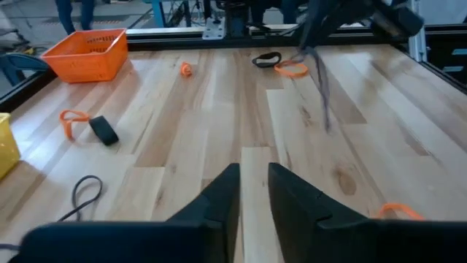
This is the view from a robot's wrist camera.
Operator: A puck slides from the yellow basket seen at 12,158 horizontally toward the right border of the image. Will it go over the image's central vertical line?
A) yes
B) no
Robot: A
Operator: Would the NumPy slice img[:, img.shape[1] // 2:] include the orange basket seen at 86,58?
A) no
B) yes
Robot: A
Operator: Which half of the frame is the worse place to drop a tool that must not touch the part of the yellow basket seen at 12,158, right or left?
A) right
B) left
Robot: B
